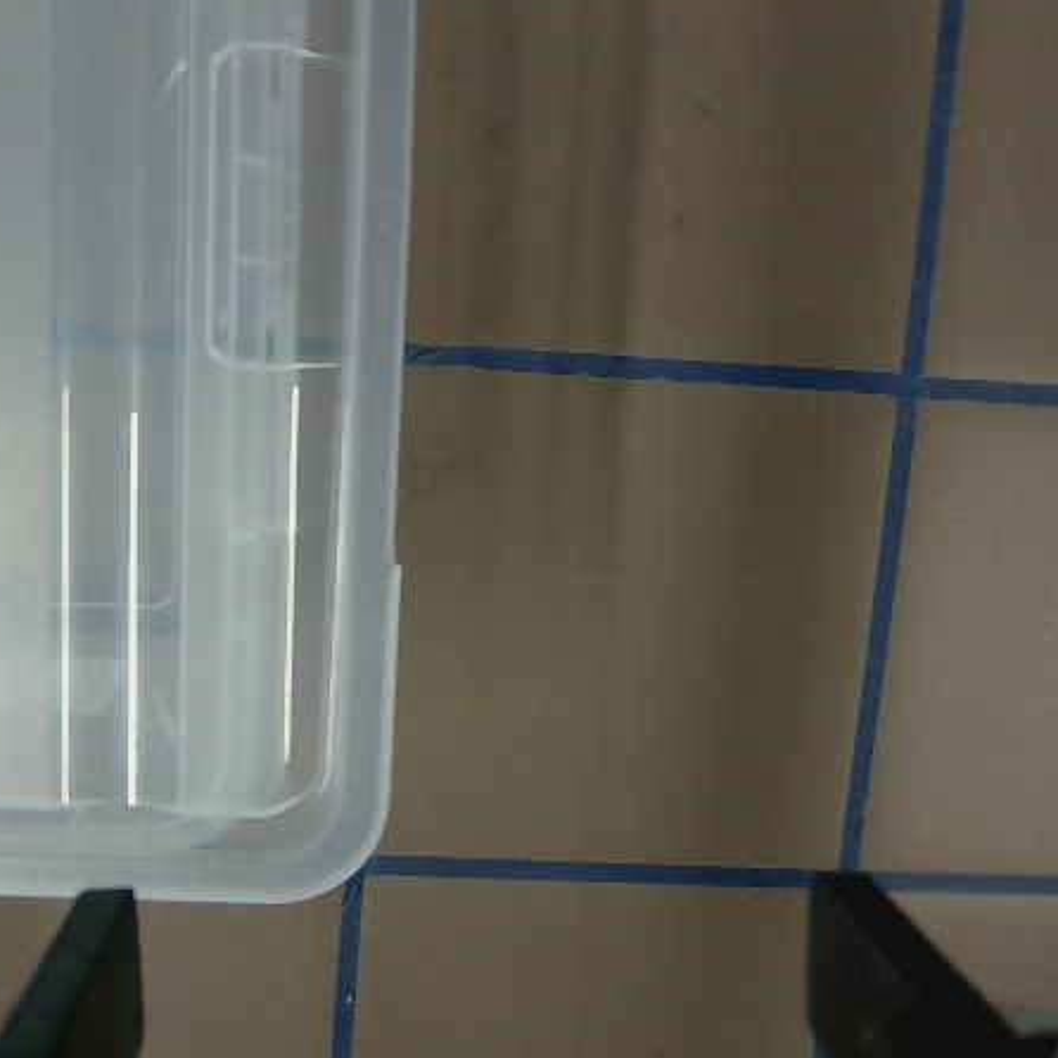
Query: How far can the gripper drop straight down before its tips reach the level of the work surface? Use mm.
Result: 342mm
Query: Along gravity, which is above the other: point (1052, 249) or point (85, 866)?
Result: point (85, 866)
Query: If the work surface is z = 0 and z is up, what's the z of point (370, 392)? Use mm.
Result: 161mm
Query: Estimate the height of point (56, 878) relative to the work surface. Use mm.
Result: 181mm
